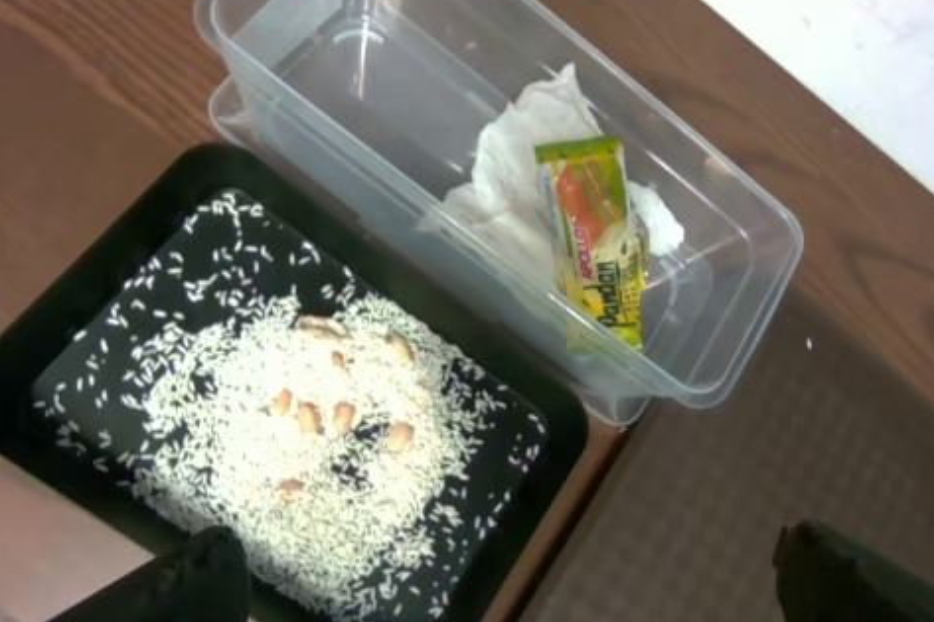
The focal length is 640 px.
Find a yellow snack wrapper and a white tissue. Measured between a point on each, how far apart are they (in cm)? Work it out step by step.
Yellow snack wrapper: at (603, 239), depth ≈ 39.6 cm
White tissue: at (496, 204), depth ≈ 40.4 cm
Gap in the image plane ≈ 7.0 cm
Depth gap = 40.4 - 39.6 = 0.8 cm
Total distance = √(gap in the image plane² + depth gap²) = √(7.0² + 0.8²) = 7.0 cm
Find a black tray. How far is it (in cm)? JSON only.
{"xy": [32, 356], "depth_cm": 32.8}
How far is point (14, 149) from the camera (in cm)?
35.4
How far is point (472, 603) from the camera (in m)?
0.362
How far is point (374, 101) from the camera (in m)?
0.418
